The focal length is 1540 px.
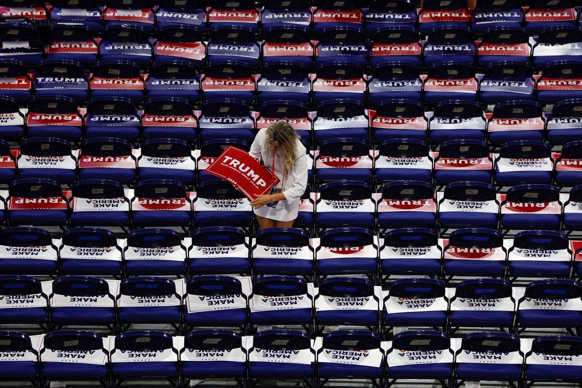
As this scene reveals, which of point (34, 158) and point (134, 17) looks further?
point (134, 17)

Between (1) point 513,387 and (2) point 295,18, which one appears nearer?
(1) point 513,387

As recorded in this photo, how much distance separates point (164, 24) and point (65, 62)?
2.12 m

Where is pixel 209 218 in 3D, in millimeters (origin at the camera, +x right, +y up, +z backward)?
(-773, -232, -14687)

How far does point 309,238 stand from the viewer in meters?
14.5

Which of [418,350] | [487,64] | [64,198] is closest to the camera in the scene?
[418,350]

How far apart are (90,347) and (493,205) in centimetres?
434

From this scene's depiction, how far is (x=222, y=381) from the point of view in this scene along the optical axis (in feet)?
43.7

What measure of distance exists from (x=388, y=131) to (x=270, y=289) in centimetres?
371

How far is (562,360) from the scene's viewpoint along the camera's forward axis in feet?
41.2

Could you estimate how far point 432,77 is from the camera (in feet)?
56.3

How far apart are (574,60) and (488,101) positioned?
123 centimetres

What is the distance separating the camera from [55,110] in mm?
16312

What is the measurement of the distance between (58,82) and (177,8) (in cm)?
242

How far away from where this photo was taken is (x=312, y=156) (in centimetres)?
1581

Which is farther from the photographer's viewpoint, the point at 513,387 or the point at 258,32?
the point at 258,32

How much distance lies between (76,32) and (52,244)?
15.2 feet

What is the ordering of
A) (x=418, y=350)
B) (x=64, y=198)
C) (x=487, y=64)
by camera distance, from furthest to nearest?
(x=487, y=64), (x=64, y=198), (x=418, y=350)

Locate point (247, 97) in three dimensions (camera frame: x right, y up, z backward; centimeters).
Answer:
(-48, 107, -1702)

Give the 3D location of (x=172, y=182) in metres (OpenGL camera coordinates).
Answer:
(-1.11, 0.11, -14.48)

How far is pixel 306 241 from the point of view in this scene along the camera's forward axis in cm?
1373

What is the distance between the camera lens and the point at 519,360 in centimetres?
1262

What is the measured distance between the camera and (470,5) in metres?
20.1
